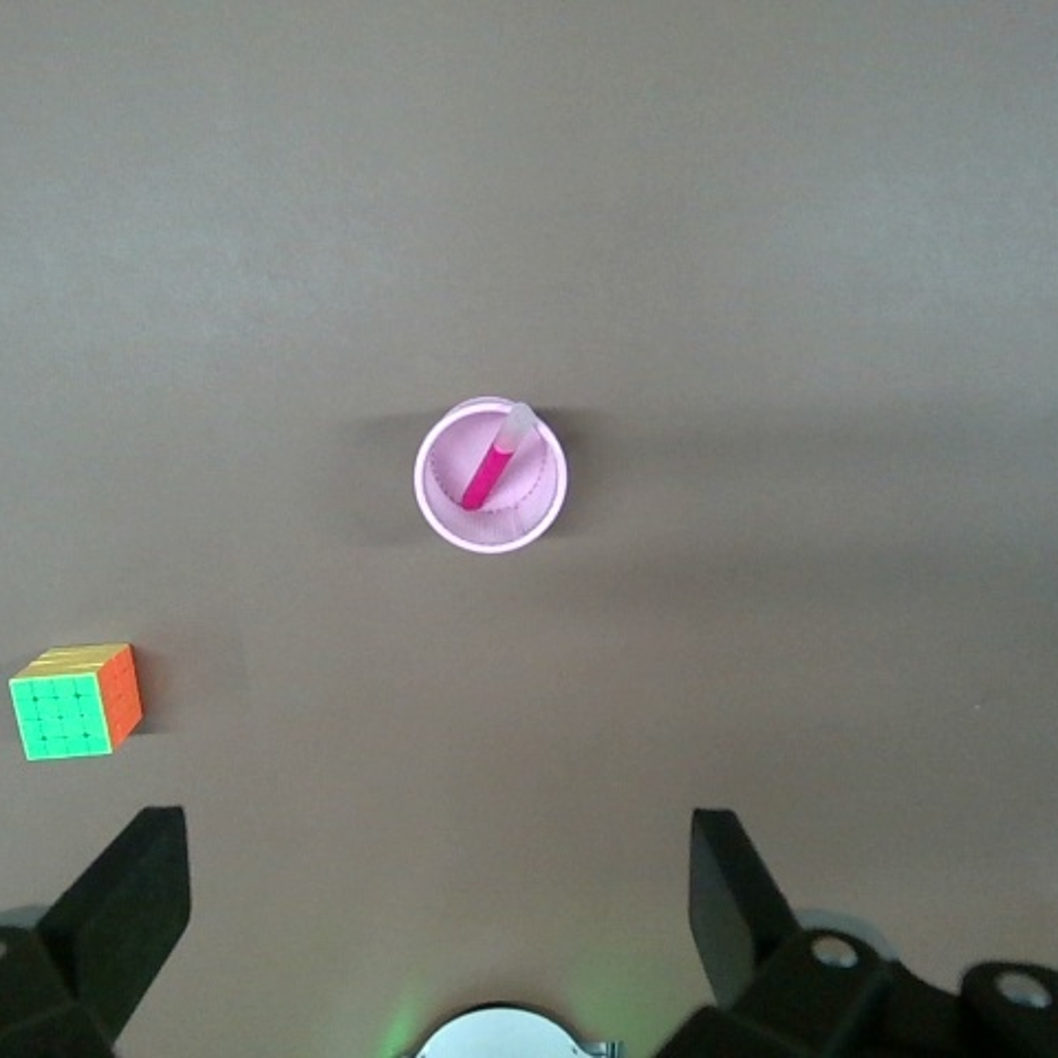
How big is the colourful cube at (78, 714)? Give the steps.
Real size ≈ 8.1 cm
Opposite edges: (69, 646), (85, 757)
Size in the image = sqrt((85 - 69)^2 + (757 - 646)^2) = 112 px
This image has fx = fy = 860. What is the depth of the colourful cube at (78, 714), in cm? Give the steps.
Distance from the camera = focal length * real size / size in the image = 860 * 8.1 / 112 = 62.2 cm
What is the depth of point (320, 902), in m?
0.673
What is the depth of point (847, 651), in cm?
63.7
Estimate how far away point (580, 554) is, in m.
0.615
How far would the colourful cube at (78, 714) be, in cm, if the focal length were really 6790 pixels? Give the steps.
Distance from the camera = focal length * real size / size in the image = 6790 * 8.1 / 112 = 491.1 cm
